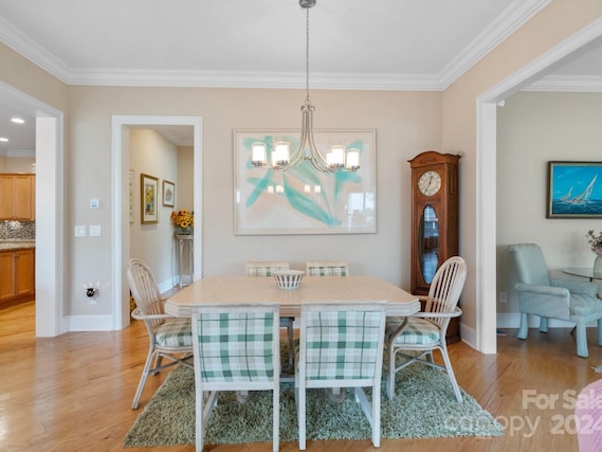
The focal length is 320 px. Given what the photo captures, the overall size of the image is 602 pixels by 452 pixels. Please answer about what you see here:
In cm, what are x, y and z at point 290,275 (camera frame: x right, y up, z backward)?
(-8, -35, -224)

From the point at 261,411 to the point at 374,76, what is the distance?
3389 millimetres

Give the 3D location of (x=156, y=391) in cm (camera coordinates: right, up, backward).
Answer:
(-106, -120, -230)

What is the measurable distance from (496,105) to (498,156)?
782 millimetres

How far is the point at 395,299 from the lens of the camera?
1.98 metres

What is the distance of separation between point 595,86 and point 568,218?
4.89ft

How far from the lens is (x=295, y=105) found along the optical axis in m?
3.57

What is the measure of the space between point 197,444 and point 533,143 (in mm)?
4277

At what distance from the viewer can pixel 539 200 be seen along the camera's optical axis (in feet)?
12.1

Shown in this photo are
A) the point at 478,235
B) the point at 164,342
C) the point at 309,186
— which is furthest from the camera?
the point at 309,186

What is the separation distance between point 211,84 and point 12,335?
3.52 m

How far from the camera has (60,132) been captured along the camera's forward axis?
10.9 ft

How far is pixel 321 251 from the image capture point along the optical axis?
3.64m

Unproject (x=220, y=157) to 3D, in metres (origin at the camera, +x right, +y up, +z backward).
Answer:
(-0.90, 0.76, -3.53)

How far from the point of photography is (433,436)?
6.04ft

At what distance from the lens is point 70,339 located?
3.24m

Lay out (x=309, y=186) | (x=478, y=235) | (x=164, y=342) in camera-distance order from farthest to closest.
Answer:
(x=309, y=186)
(x=478, y=235)
(x=164, y=342)

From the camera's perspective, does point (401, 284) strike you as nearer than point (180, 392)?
No

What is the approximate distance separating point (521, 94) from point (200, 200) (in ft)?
12.4

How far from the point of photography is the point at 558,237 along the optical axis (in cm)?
370

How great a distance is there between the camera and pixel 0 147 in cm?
571

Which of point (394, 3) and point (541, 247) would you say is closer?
point (394, 3)

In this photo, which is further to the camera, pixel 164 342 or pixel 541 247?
pixel 541 247
